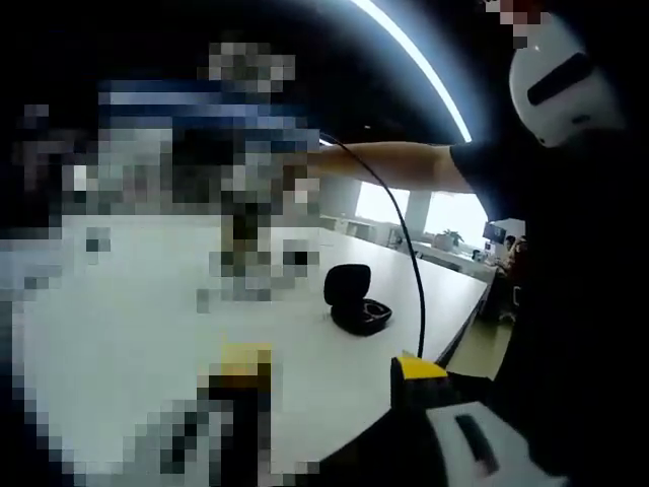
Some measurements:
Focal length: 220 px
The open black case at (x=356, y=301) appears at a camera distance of 30.2 centimetres.
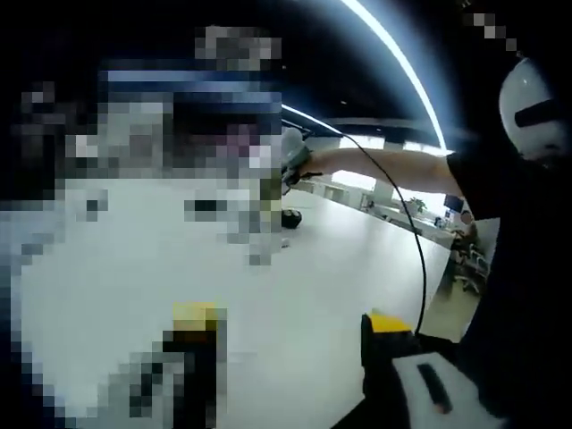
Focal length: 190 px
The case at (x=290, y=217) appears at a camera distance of 45.1 centimetres.
